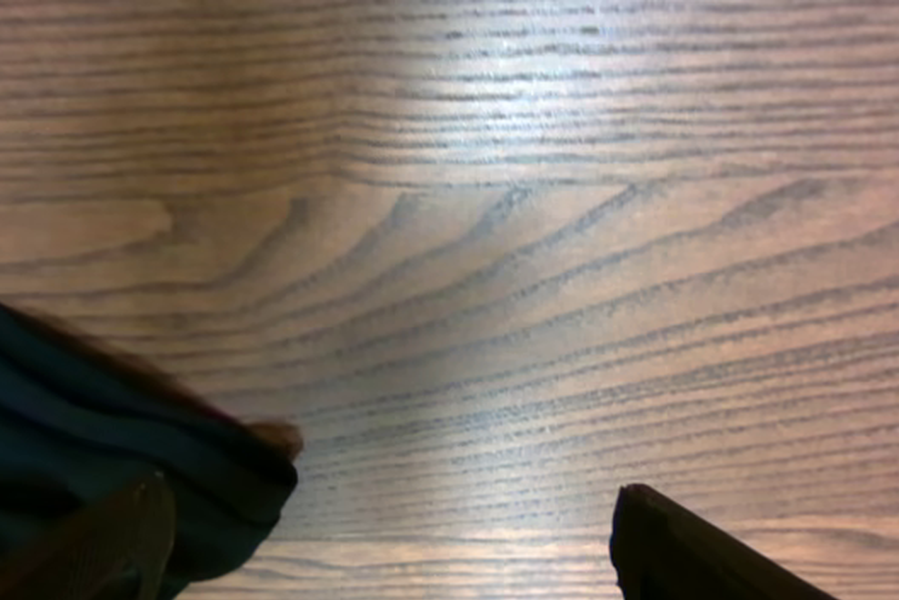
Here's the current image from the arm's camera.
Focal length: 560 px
The arm's lateral step to align the jaws with the black garment at pixel <4, 428> is 12.0 cm to the left.
The estimated depth of the black garment at pixel <4, 428> from the camera is 16.8 cm.
